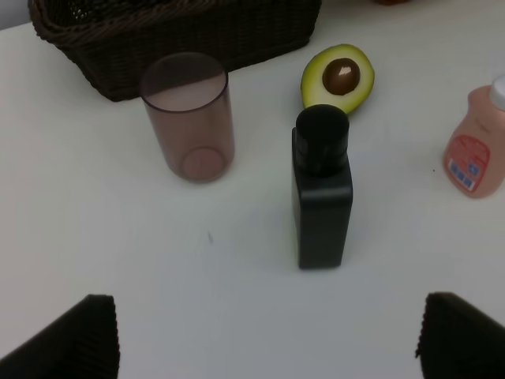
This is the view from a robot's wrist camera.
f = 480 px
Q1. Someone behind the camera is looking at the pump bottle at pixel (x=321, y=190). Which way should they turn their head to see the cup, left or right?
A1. left

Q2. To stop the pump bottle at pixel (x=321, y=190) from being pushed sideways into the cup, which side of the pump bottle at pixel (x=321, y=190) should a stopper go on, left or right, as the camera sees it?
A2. left

